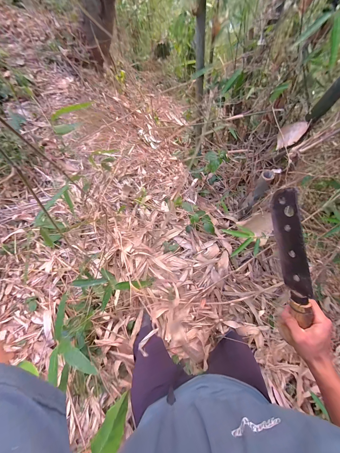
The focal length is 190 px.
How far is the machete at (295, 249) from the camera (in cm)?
37.3
